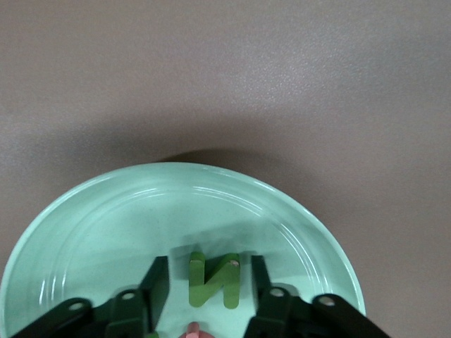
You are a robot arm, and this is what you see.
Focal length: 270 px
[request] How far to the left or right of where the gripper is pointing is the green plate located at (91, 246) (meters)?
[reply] 0.069 meters left
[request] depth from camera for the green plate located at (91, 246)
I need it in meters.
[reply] 0.159 meters
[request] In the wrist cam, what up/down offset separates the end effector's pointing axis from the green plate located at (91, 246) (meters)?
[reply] 0.016 meters up
